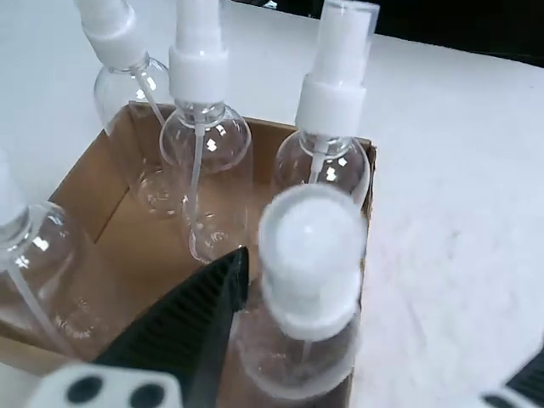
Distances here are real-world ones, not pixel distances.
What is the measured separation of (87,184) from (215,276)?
0.510ft

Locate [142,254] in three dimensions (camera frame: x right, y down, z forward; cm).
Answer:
(-8.8, 3.2, 24.6)

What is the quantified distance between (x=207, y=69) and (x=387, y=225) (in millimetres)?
181

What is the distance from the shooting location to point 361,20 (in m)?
0.122

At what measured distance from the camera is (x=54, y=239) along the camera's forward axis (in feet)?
0.456

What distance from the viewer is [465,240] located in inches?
10.61

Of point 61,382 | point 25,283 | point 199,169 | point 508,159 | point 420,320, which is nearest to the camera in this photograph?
point 61,382

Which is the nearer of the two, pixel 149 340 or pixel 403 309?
pixel 149 340

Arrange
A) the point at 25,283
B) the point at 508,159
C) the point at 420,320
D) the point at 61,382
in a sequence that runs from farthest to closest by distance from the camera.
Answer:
the point at 508,159, the point at 420,320, the point at 25,283, the point at 61,382

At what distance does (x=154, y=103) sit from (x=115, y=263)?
112 millimetres

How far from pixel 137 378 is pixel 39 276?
88mm

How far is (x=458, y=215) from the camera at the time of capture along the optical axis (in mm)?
283

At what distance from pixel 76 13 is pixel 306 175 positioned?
451mm

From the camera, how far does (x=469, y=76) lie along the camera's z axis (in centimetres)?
39.4

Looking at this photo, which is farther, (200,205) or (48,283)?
(200,205)

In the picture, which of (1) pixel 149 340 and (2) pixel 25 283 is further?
(2) pixel 25 283

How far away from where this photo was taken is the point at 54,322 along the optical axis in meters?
0.154

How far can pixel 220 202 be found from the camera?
0.653 feet

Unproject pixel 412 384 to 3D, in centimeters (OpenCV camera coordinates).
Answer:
(7.3, 9.9, 21.0)

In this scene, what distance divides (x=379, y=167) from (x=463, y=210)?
0.070 metres

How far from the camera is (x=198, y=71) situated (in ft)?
0.466

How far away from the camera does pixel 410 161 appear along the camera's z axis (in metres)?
0.317

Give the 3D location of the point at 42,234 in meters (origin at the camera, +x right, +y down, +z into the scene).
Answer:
(-0.082, 0.010, 0.134)
